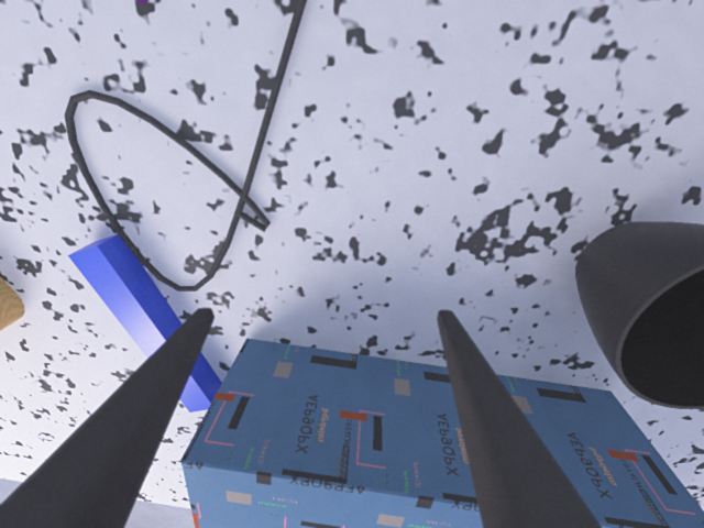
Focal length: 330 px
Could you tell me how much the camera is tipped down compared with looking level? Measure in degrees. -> 62°
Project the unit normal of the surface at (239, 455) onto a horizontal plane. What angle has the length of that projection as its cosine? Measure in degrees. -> 0°
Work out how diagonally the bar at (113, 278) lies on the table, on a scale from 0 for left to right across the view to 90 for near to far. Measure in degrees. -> 72°
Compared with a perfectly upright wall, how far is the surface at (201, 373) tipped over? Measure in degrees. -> 0°
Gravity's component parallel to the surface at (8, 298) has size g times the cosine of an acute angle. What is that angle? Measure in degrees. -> 0°
